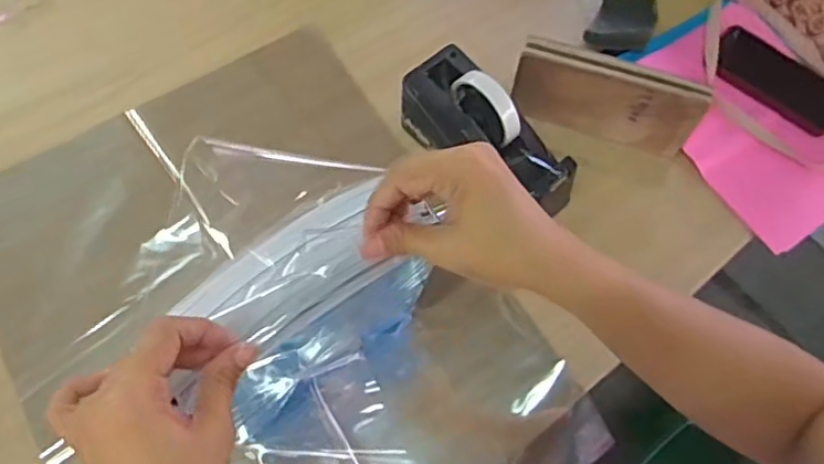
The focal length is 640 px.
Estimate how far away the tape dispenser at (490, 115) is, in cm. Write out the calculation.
Edge pixels: (409, 71), (563, 208)
True size ≈ 21.8 cm
Size in the image = √((563 − 409)² + (208 − 71)²) = 206 px
Distance from the camera = focal length × true size / size in the image = 640 × 21.8 / 206 = 67.7 cm
